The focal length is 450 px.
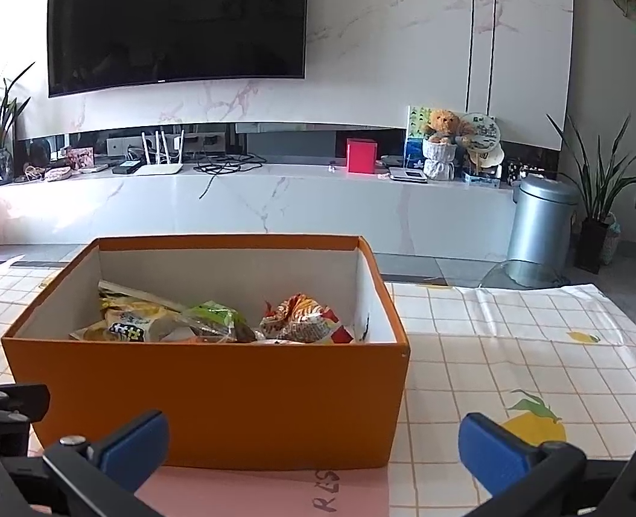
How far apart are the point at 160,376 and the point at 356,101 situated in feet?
5.668

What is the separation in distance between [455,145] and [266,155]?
809mm

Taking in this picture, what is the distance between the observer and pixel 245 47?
164.2 centimetres

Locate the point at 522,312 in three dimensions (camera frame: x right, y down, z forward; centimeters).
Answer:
(27.1, 6.7, 55.2)

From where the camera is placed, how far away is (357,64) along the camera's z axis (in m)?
1.747

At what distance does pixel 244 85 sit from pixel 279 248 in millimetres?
1543

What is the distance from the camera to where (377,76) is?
1.767 m

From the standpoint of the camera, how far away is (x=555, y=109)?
1.756m

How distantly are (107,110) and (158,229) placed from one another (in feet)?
2.143

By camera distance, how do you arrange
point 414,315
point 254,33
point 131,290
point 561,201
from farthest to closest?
point 254,33, point 561,201, point 414,315, point 131,290

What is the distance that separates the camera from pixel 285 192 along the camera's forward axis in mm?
1723

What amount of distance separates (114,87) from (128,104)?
0.129 metres

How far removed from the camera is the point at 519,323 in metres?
0.526

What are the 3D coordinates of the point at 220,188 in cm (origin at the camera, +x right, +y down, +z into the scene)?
(-37.7, -27.6, 171.8)

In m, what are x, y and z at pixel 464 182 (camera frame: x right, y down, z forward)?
(0.594, -0.318, 1.756)

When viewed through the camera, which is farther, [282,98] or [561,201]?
[282,98]

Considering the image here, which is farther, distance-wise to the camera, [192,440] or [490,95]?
[490,95]

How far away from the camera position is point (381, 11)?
164.9 cm

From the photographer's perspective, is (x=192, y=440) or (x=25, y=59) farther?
(x=25, y=59)

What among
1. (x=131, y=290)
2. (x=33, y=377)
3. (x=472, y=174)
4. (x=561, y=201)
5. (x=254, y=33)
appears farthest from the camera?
(x=472, y=174)

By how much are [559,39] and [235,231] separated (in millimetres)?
1651

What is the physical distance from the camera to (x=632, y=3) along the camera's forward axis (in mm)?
1501

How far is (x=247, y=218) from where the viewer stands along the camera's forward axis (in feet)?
5.777
